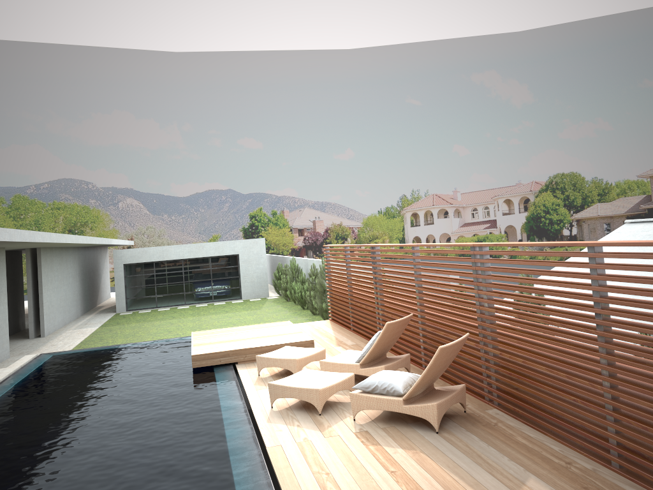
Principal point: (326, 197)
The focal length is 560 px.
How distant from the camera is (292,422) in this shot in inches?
237

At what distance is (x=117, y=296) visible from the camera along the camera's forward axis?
24964 mm

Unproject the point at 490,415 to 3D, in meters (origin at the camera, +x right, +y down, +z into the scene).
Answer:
(1.67, 2.22, 5.73)

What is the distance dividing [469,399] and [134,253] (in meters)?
21.5

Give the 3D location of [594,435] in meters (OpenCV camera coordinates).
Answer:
(2.14, 1.90, 4.50)

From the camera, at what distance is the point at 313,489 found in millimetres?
4387

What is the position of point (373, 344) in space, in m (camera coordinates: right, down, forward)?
(0.60, 1.87, 7.21)

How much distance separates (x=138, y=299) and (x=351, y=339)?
17370mm

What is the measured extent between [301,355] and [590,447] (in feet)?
14.3

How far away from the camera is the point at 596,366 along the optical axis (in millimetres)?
4383

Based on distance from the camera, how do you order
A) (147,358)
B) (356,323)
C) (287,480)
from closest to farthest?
(287,480)
(147,358)
(356,323)

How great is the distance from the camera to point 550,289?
5051 mm

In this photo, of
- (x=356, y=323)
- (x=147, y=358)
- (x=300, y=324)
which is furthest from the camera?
(x=300, y=324)

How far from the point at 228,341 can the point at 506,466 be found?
6342 millimetres

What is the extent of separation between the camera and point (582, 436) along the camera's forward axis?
4715 mm

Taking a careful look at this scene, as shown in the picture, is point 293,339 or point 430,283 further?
point 293,339

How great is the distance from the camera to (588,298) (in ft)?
14.5

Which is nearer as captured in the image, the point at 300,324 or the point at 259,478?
the point at 259,478

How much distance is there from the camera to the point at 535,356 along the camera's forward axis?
5.17 metres

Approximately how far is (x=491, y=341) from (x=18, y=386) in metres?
7.37

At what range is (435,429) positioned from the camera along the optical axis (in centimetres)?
546

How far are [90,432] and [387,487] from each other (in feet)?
12.0

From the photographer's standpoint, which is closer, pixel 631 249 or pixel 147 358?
pixel 147 358
